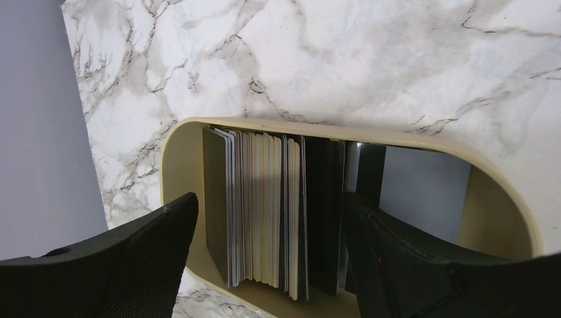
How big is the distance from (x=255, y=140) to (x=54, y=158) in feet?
1.047

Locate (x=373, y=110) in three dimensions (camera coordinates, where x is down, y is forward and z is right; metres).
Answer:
(-0.027, 0.149, 0.047)

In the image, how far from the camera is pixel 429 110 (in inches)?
5.31

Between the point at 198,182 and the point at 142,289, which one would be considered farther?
the point at 198,182

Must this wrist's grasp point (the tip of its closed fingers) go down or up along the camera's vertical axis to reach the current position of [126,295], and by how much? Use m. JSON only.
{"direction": "down", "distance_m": 0.018}

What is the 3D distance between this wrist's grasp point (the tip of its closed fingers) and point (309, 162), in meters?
0.031

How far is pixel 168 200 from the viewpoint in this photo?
0.191 meters

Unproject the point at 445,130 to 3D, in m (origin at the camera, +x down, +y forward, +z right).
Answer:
(-0.015, 0.132, 0.075)

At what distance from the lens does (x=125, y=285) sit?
3.10 inches

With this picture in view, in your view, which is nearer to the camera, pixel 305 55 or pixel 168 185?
pixel 305 55

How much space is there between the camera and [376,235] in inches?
3.80

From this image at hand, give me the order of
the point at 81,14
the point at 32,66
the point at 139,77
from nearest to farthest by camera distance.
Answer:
the point at 139,77 → the point at 81,14 → the point at 32,66

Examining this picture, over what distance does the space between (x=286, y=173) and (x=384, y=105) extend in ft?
0.203

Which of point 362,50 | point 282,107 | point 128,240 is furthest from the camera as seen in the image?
point 282,107

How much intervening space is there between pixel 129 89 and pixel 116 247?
23.4 centimetres

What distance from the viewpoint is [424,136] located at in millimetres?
133

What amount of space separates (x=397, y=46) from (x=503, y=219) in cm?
9.1

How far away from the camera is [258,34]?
7.11 inches

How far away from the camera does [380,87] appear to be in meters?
0.145

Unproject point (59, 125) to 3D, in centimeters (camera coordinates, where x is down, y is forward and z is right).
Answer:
(-4.4, 33.7, -26.6)

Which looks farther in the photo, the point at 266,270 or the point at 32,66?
the point at 32,66

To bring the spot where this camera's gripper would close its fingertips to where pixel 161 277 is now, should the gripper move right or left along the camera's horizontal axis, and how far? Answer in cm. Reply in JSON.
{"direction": "left", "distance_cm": 3.6}

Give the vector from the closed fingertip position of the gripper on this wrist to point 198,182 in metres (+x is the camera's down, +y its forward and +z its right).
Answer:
(-0.005, 0.049, -0.052)

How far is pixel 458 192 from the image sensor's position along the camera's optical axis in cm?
12.8

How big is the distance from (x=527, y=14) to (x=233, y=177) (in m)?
0.140

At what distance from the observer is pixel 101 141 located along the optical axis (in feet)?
1.024

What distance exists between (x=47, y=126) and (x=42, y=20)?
125mm
